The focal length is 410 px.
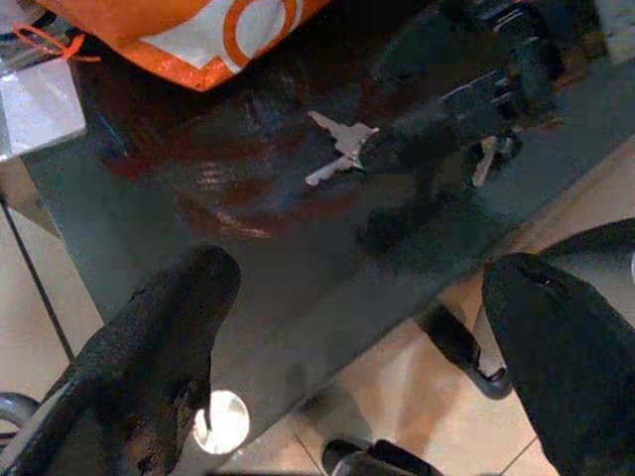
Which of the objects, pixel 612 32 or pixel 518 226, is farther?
pixel 518 226

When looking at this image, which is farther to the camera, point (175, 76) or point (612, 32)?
point (175, 76)

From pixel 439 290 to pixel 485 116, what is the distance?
0.106 m

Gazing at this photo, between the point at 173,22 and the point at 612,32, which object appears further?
the point at 173,22

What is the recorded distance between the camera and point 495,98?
0.177 m

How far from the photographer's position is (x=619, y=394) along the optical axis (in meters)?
0.062

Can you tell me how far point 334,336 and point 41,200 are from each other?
226 millimetres

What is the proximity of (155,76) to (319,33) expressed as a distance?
13.2cm

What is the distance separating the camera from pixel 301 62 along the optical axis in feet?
1.007

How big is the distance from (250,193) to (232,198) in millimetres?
12

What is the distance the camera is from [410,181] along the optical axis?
265 millimetres

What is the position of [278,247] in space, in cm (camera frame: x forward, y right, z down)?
(25.6, -2.6, 0.6)

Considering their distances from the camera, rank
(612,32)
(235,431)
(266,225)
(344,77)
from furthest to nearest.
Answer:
(344,77)
(266,225)
(235,431)
(612,32)

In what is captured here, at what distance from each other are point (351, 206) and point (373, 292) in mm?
57

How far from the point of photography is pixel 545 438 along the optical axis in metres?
0.074

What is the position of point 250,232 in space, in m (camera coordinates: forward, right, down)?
(0.261, -0.045, -0.004)

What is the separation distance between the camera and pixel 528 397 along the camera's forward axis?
8.0 centimetres

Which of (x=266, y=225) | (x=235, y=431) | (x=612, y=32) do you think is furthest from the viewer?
(x=266, y=225)

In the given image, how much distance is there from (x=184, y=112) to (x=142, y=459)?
277 millimetres

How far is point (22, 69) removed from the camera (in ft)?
1.035

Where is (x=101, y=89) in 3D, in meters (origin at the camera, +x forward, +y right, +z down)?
(0.307, -0.167, -0.114)

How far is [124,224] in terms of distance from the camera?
0.270m

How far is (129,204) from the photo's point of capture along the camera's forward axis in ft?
0.901
